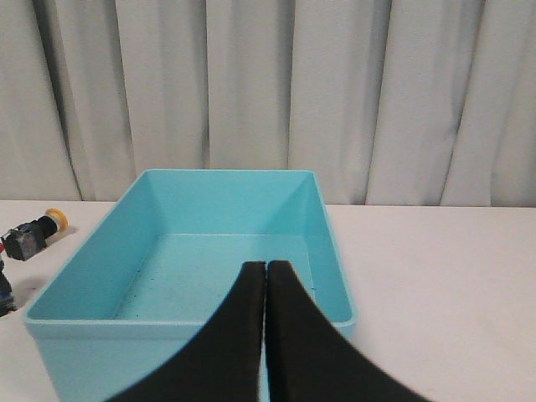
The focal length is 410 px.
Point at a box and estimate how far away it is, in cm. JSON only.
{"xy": [101, 331], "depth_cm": 28.5}
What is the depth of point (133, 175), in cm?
69.3
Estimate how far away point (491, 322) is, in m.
0.44
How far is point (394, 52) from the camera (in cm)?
58.2
